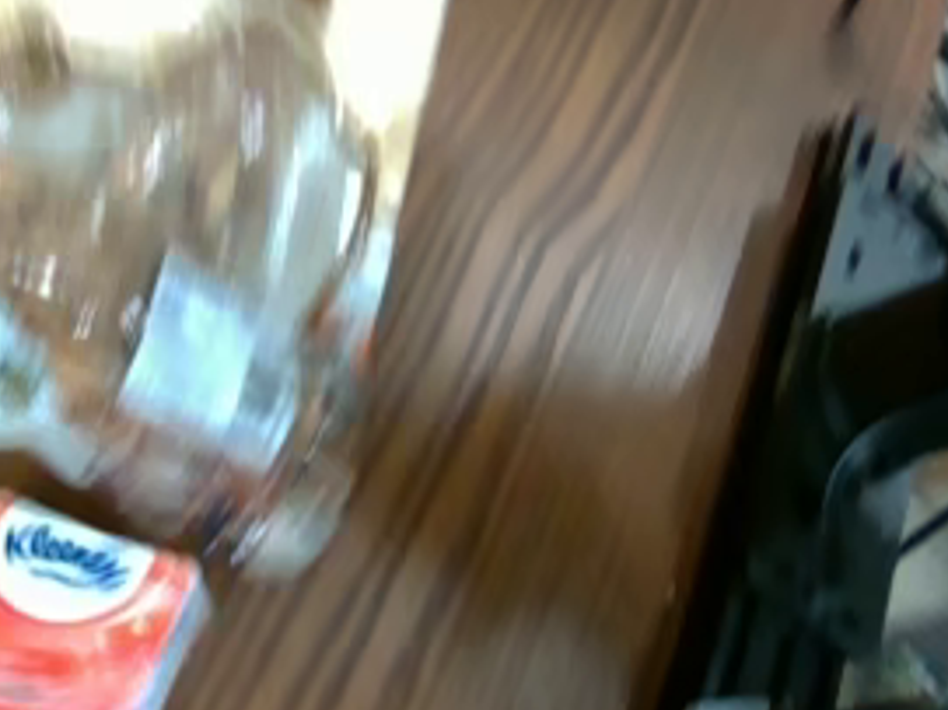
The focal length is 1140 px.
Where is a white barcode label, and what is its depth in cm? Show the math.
Pixel: (208, 386)
Opposite edges: (146, 331), (296, 397)
Apparent span = sqrt((296 - 146)^2 + (397 - 331)^2) = 164 px
Actual span: about 4.2 cm
Distance from the camera = focal length * actual span / apparent span = 1140 * 4.2 / 164 = 29.2 cm
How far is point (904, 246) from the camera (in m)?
0.479
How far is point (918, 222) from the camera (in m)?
0.491
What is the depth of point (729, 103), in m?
0.491
